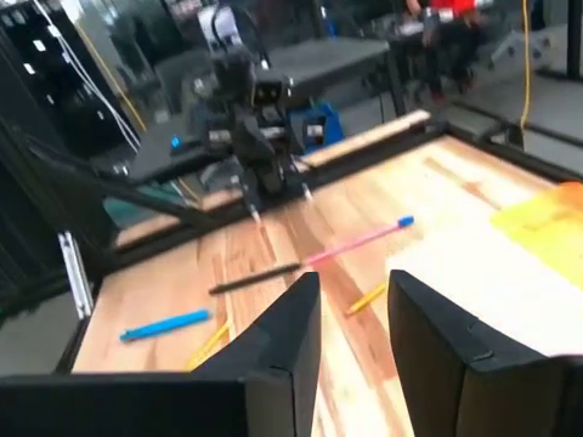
Query: How far into the scene is the surface at (x=389, y=157), counting from the camera?
Result: approx. 78.6 cm
Query: Tell me the depth offset from the surface at (x=164, y=334) to the surface at (x=162, y=129).
Result: approx. 85.1 cm
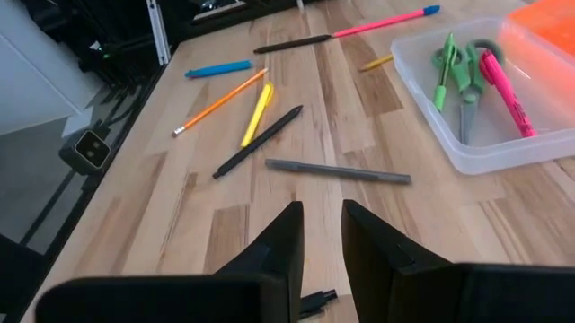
Query: How far into the scene is the surface at (x=8, y=107), counting from the camera?
Result: approx. 278.2 cm
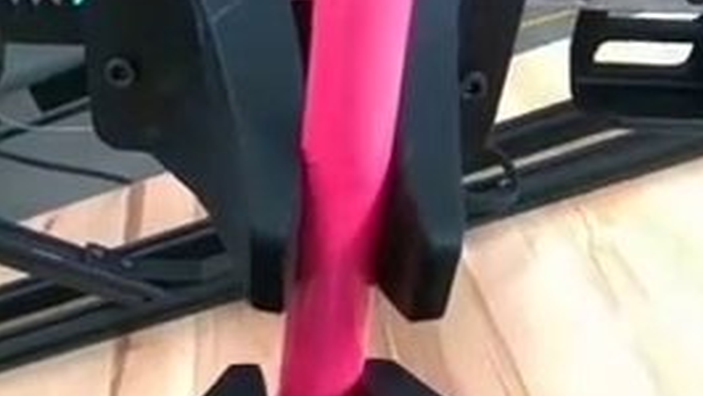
Query: How far into the scene is the surface at (x=614, y=265), counting from the camera?
Result: approx. 49.3 cm
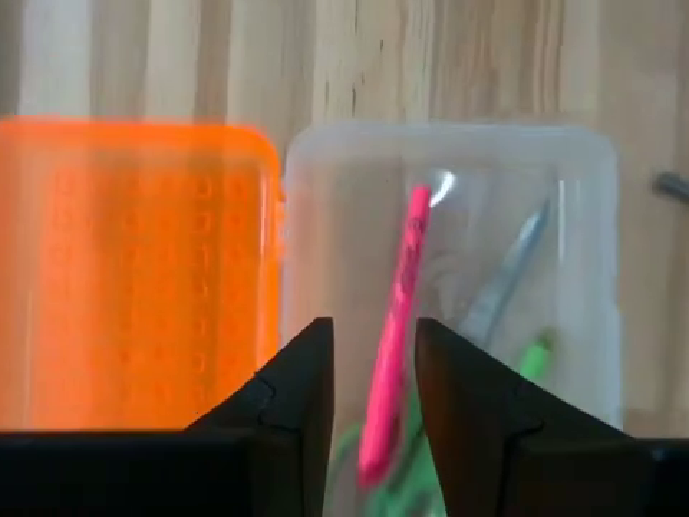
Query: How far into the scene is the surface at (x=286, y=148), counting from the camera?
Result: approx. 22.8 cm
